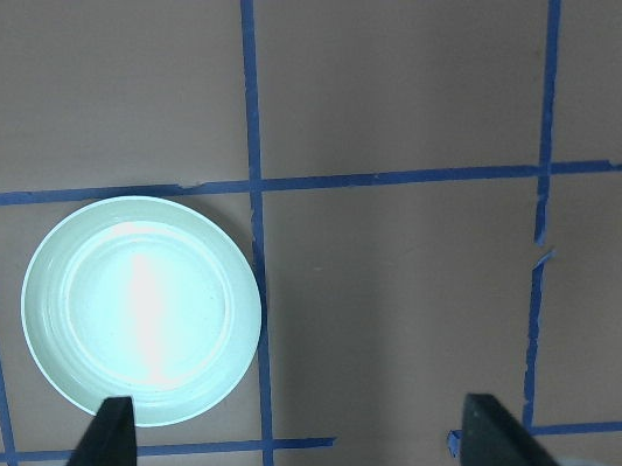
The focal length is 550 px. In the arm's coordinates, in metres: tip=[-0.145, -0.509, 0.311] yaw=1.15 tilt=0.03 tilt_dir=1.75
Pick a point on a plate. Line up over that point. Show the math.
Plate: at (140, 306)
Going straight down, the gripper lands at: (272, 253)
Offset right in the image ≈ -0.113 m
Offset up in the image ≈ -0.043 m
Image right, in the arm's axes = (cos(yaw), sin(yaw)) = (cos(1.15), sin(1.15)) = (0.408, 0.913)
Image up, in the arm's axes = (-sin(yaw), cos(yaw)) = (-0.913, 0.408)
Move = offset right × image right + offset up × image up = -0.113 × (0.408, 0.913) + (-0.043) × (-0.913, 0.408) = (-0.007, -0.121) m
Target = tip + move = (-0.145, -0.509) + (-0.007, -0.121) = (-0.152, -0.630) m
Distance to move = √((-0.007)² + (-0.121)²) = 0.121 m
Lined up to begin with (within 0.02 m)? 0.121 ≥ 0.02, so no
